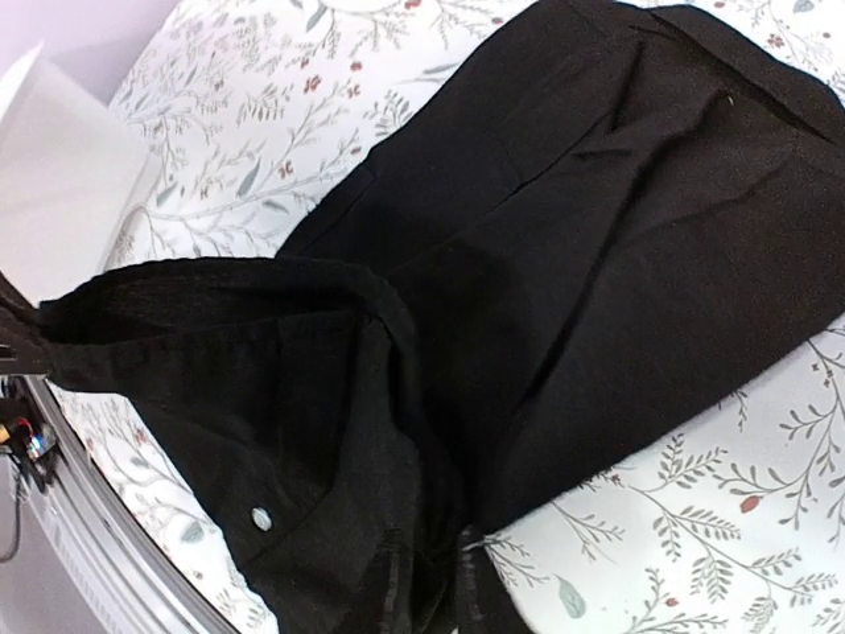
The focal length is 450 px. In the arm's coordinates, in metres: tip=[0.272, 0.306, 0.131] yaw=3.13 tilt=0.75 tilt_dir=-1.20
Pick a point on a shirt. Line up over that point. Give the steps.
Shirt: pixel (567, 251)
Where the gripper would land: (511, 482)
Error right in the image ≈ 0.034 m
Error up in the image ≈ 0.107 m
Image right, in the arm's axes = (cos(yaw), sin(yaw)) = (cos(3.13), sin(3.13)) = (-1.000, 0.012)
Image up, in the arm's axes = (-sin(yaw), cos(yaw)) = (-0.012, -1.000)
Move = error right × image right + error up × image up = 0.034 × (-1.000, 0.012) + 0.107 × (-0.012, -1.000) = (-0.035, -0.107) m
New position = tip + move = (0.272, 0.306) + (-0.035, -0.107) = (0.237, 0.199) m
Distance to move = √((-0.035)² + (-0.107)²) = 0.113 m
Already lined up (within 0.02 m)? 0.113 ≥ 0.02, so no
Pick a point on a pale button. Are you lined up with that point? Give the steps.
Pale button: pixel (262, 517)
Where the gripper would land: (511, 482)
Error right in the image ≈ -0.148 m
Error up in the image ≈ -0.028 m
Image right, in the arm's axes = (cos(yaw), sin(yaw)) = (cos(3.13), sin(3.13)) = (-1.000, 0.012)
Image up, in the arm's axes = (-sin(yaw), cos(yaw)) = (-0.012, -1.000)
Move = error right × image right + error up × image up = -0.148 × (-1.000, 0.012) + (-0.028) × (-0.012, -1.000) = (0.148, 0.026) m
New position = tip + move = (0.272, 0.306) + (0.148, 0.026) = (0.420, 0.332) m
Distance to move = √(0.148² + 0.026²) = 0.150 m
Lined up (within 0.02 m)? 0.150 ≥ 0.02, so no
